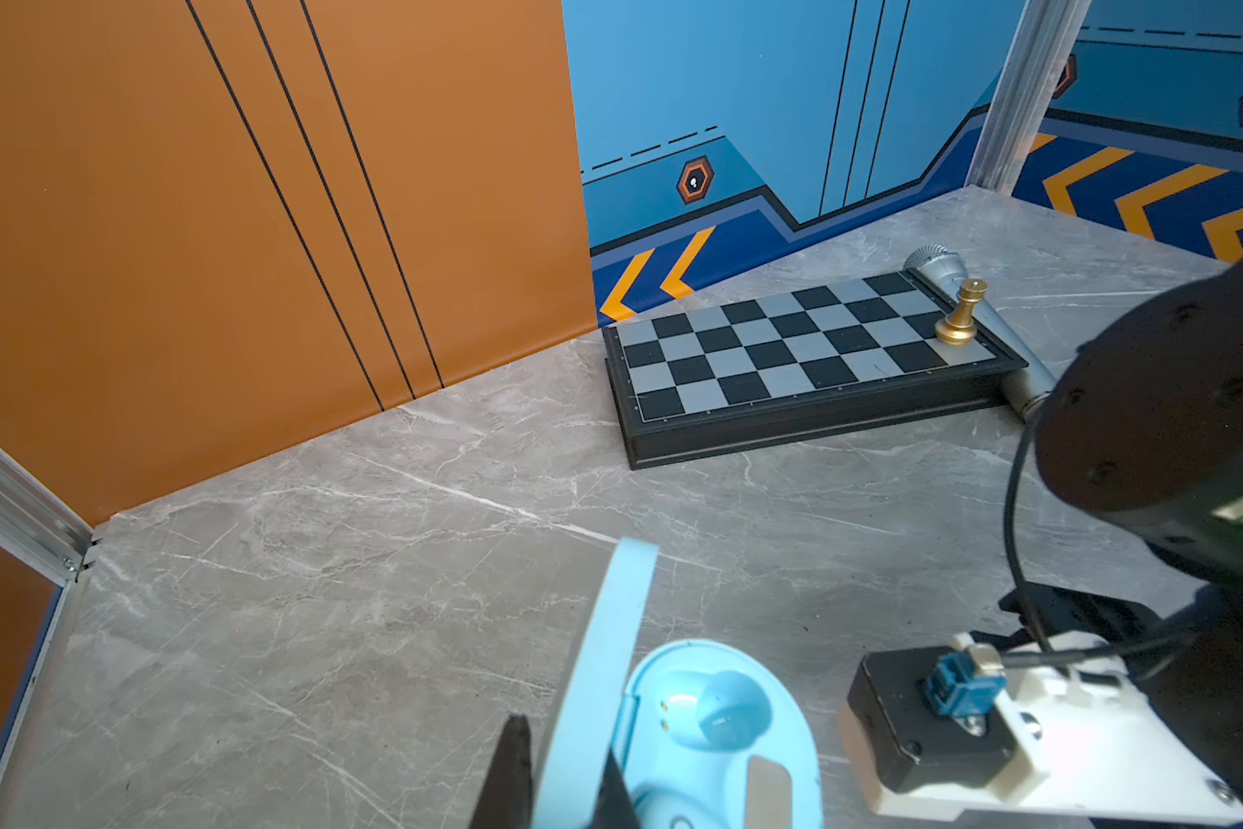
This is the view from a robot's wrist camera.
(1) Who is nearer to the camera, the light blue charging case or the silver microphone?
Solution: The light blue charging case
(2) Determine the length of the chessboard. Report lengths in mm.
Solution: About 320 mm
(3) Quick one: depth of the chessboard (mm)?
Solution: About 445 mm
